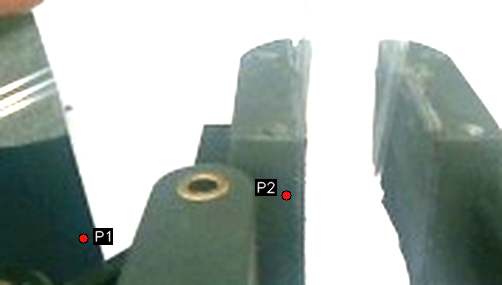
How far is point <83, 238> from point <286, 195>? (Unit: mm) About 245 millimeters.
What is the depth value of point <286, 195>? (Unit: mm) About 70 millimeters.
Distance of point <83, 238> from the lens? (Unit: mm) About 298 millimeters.
